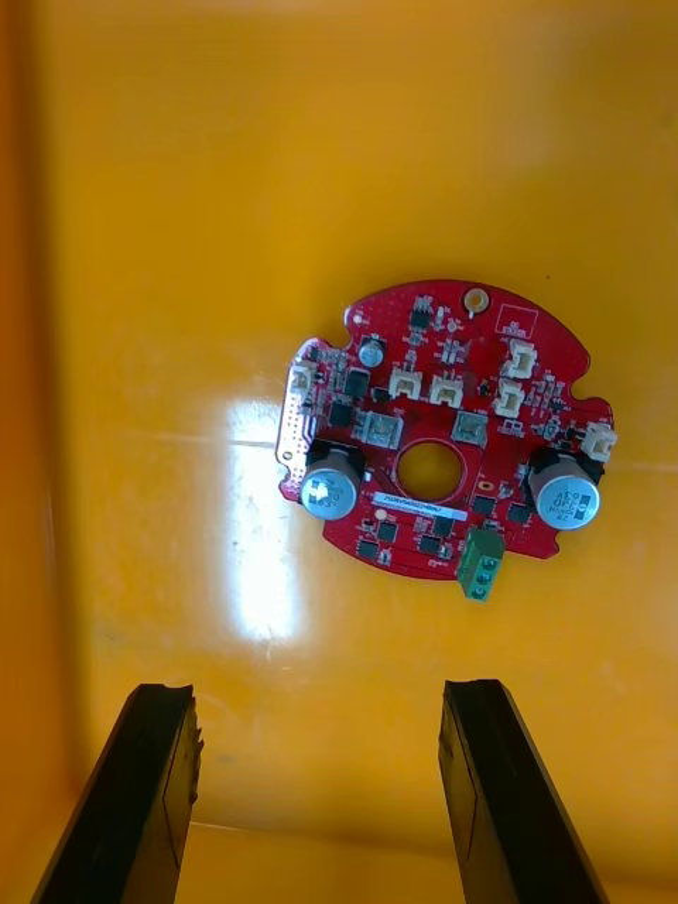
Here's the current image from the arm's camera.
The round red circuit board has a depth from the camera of 6.1 inches.
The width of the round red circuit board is 3.5 inches.
